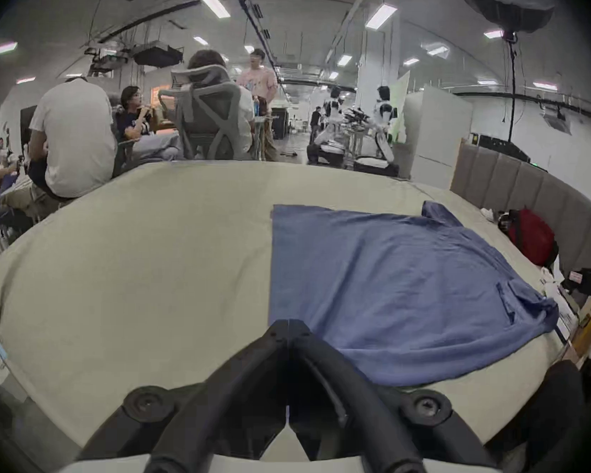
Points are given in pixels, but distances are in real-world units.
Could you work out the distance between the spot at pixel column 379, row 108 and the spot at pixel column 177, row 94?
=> Approximately 2.818 m
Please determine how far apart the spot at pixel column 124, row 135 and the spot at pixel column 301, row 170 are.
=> Approximately 1.555 m
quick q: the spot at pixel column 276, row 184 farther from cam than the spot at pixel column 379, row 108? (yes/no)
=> No
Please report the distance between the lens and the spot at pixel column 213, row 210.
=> Approximately 0.464 m
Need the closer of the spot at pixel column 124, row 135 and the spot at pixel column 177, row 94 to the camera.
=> The spot at pixel column 177, row 94
